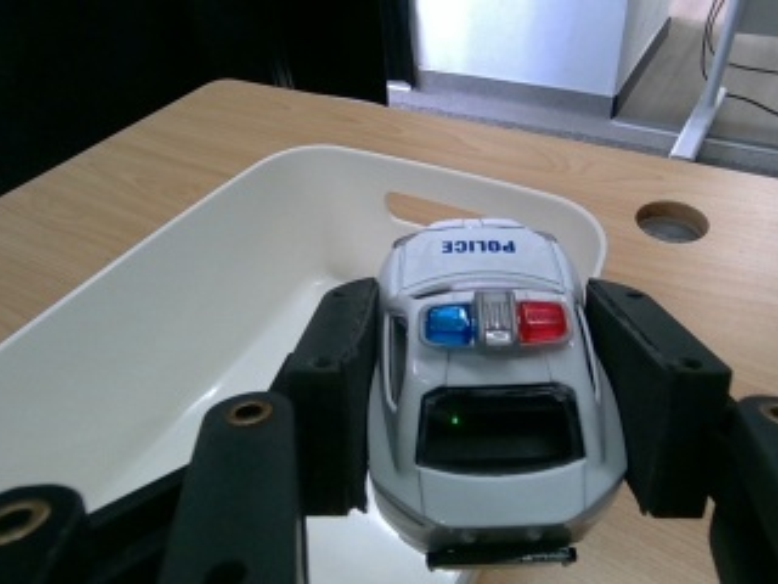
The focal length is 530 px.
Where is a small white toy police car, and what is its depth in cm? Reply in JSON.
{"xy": [499, 461], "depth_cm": 7.9}
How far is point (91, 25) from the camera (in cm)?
111.3
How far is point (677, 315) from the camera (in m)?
0.316
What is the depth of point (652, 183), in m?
0.414
